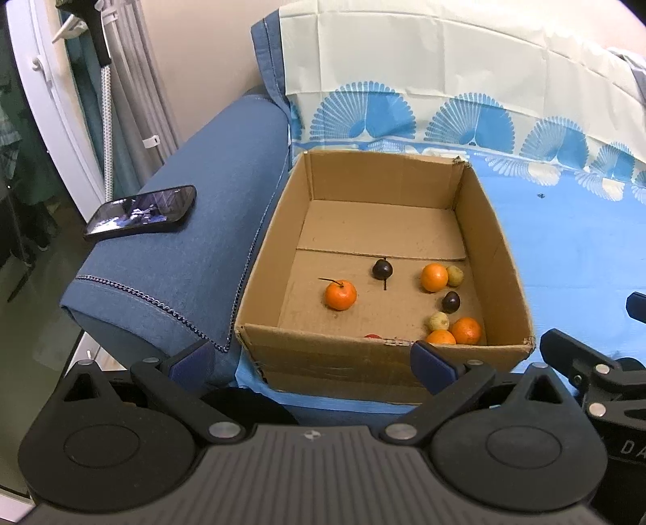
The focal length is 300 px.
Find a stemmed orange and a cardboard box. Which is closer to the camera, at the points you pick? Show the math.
Stemmed orange: pixel (340, 295), depth: about 36.3 cm
Cardboard box: pixel (501, 242), depth: about 31.1 cm
Compare the depths: 31.1 < 36.3
Closer: cardboard box
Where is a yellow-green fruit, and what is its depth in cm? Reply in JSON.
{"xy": [455, 276], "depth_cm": 37.6}
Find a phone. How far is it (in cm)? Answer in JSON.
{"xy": [141, 212], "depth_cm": 32.3}
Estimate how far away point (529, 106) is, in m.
0.566
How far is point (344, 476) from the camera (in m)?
0.046
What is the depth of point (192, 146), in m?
0.480
